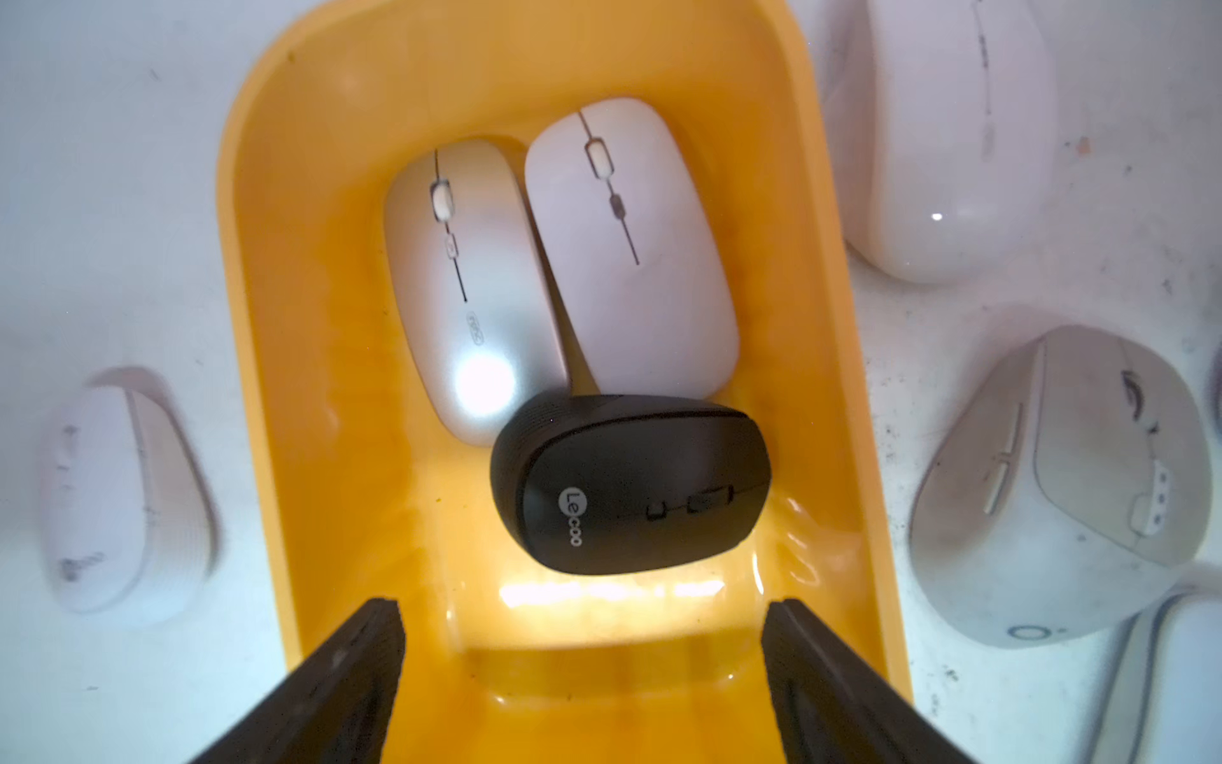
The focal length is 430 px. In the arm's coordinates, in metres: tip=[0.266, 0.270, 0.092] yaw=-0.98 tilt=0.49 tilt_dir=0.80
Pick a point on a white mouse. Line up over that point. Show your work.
White mouse: pixel (629, 251)
Where the gripper would land: (613, 546)
Offset right in the picture ≈ 0.005 m
Offset up in the picture ≈ 0.095 m
Picture right, in the arm's axes = (cos(yaw), sin(yaw)) = (cos(-0.98), sin(-0.98)) = (0.557, -0.830)
Picture up, in the arm's axes = (-sin(yaw), cos(yaw)) = (0.830, 0.557)
Move = offset right × picture right + offset up × picture up = 0.005 × (0.557, -0.830) + 0.095 × (0.830, 0.557) = (0.082, 0.049) m
Target = tip + move = (0.266, 0.270) + (0.082, 0.049) = (0.348, 0.319) m
Length of the move = √(0.082² + 0.049²) = 0.096 m
Lined up to begin with (within 0.02 m)? 0.096 ≥ 0.02, so no
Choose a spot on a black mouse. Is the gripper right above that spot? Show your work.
Black mouse: pixel (629, 483)
Where the gripper would land: (613, 546)
Offset right in the picture ≈ 0.005 m
Offset up in the picture ≈ 0.021 m
Picture right, in the arm's axes = (cos(yaw), sin(yaw)) = (cos(-0.98), sin(-0.98)) = (0.557, -0.830)
Picture up, in the arm's axes = (-sin(yaw), cos(yaw)) = (0.830, 0.557)
Move = offset right × picture right + offset up × picture up = 0.005 × (0.557, -0.830) + 0.021 × (0.830, 0.557) = (0.020, 0.008) m
Target = tip + move = (0.266, 0.270) + (0.020, 0.008) = (0.286, 0.278) m
Length of the move = √(0.020² + 0.008²) = 0.022 m
Lined up (within 0.02 m)? 0.022 ≥ 0.02, so no
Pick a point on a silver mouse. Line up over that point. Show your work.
Silver mouse: pixel (463, 284)
Where the gripper would land: (613, 546)
Offset right in the picture ≈ -0.056 m
Offset up in the picture ≈ 0.084 m
Picture right, in the arm's axes = (cos(yaw), sin(yaw)) = (cos(-0.98), sin(-0.98)) = (0.557, -0.830)
Picture up, in the arm's axes = (-sin(yaw), cos(yaw)) = (0.830, 0.557)
Move = offset right × picture right + offset up × picture up = -0.056 × (0.557, -0.830) + 0.084 × (0.830, 0.557) = (0.039, 0.093) m
Target = tip + move = (0.266, 0.270) + (0.039, 0.093) = (0.305, 0.363) m
Length of the move = √(0.039² + 0.093²) = 0.101 m
Lined up to begin with (within 0.02 m)? 0.101 ≥ 0.02, so no
